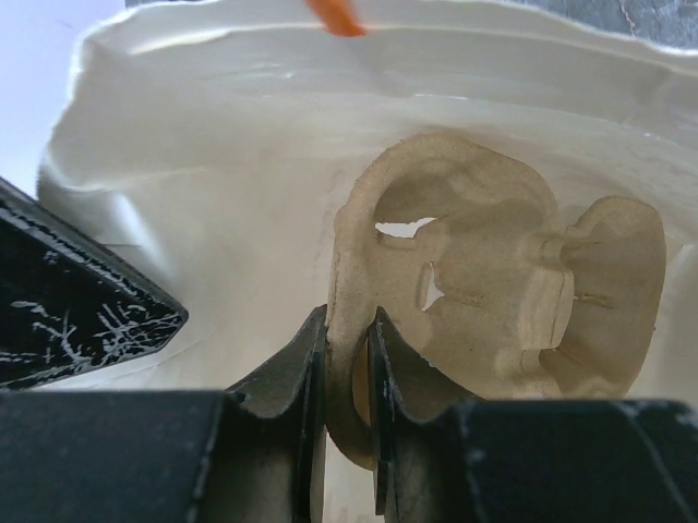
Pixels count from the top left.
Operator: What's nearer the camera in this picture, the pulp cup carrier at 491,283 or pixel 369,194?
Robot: Pixel 369,194, by the look of it.
